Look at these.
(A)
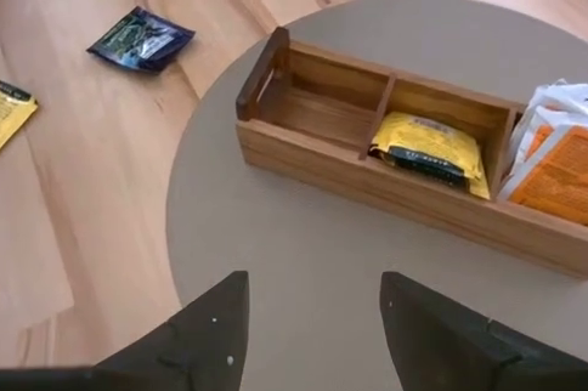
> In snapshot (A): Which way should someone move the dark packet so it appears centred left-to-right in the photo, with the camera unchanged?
Right
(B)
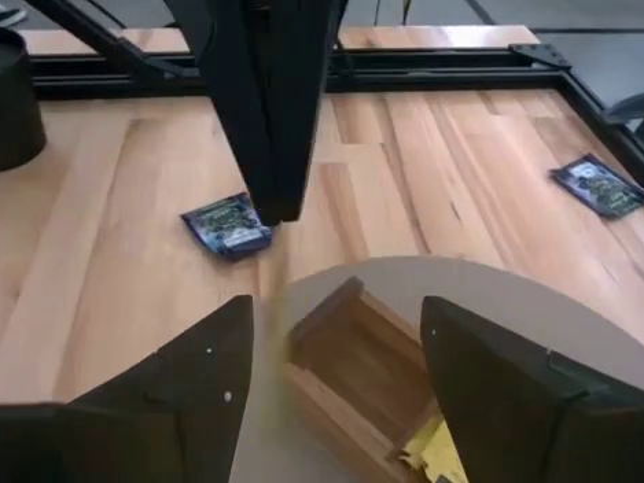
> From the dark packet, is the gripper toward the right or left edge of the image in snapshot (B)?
Left
